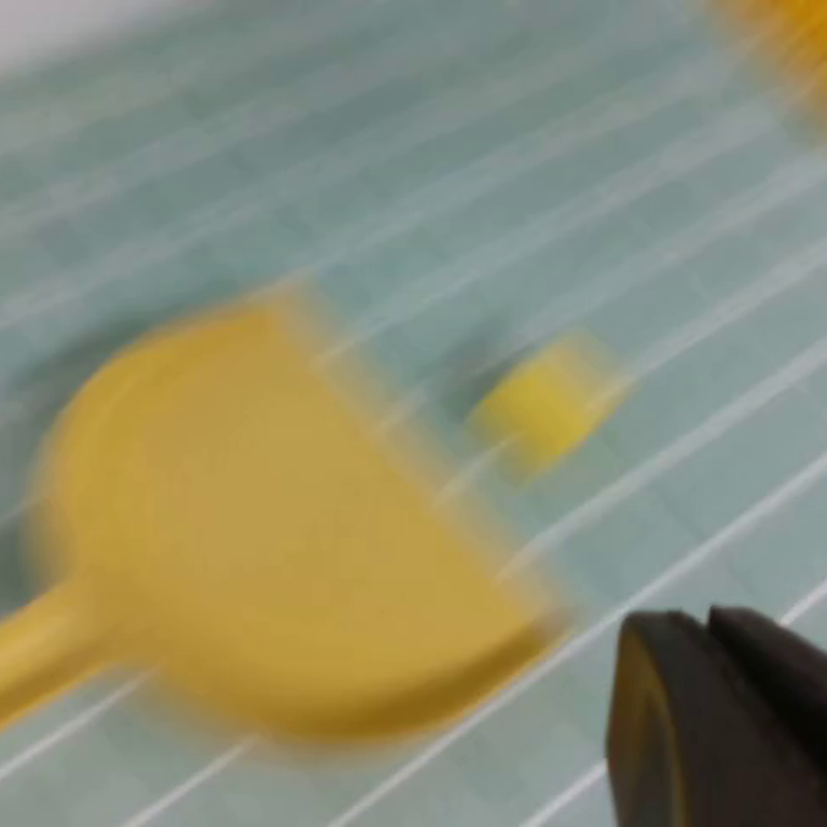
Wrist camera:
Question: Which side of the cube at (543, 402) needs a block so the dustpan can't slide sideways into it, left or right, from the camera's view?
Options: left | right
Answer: left

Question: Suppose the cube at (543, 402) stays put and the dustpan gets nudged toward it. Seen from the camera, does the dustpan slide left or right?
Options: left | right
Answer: right

